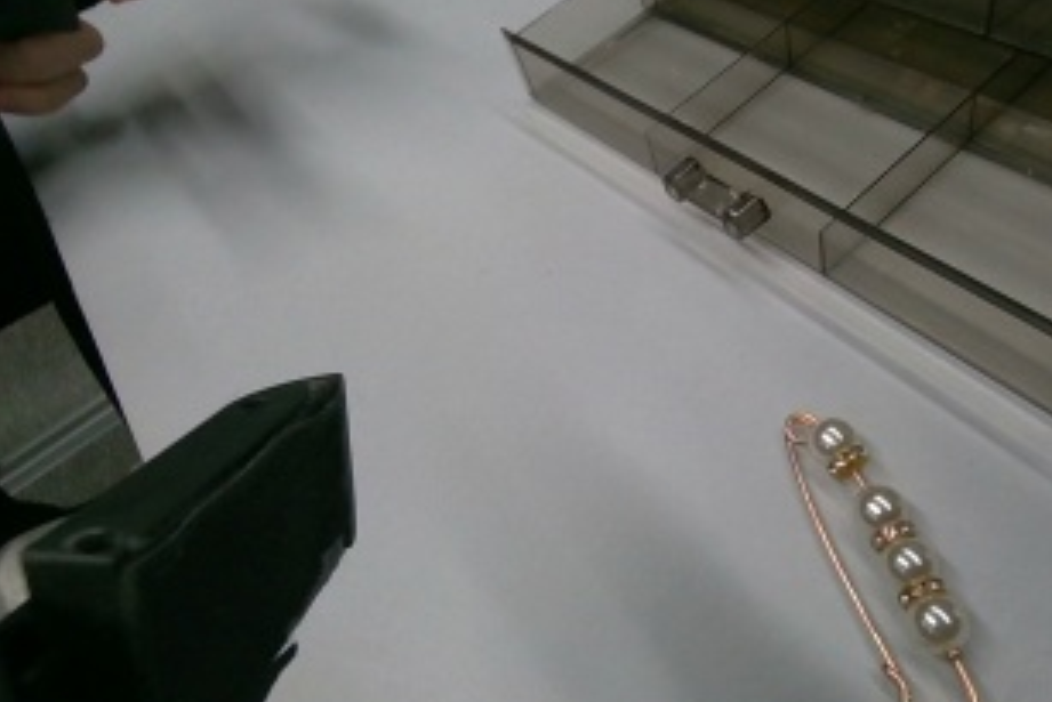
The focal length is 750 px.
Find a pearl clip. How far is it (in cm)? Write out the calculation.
Pixel: (926, 600)
Edge pixels: (844, 594), (931, 553)
Span in pixels = sqrt((931 - 844)^2 + (594 - 553)^2) = 96 px
Real span ≈ 2.0 cm
Depth = focal length * real span / span in pixels = 750 * 2.0 / 96 = 15.6 cm
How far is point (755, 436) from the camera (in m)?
0.186
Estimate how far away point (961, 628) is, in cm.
14.4
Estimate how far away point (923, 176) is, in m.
0.222
